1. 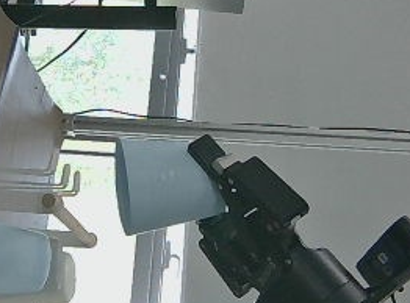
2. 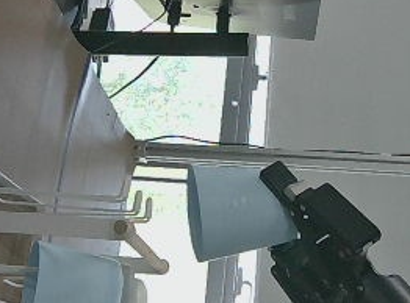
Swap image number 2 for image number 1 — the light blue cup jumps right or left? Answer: Left.
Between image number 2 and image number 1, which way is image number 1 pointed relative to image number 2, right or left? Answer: Right.
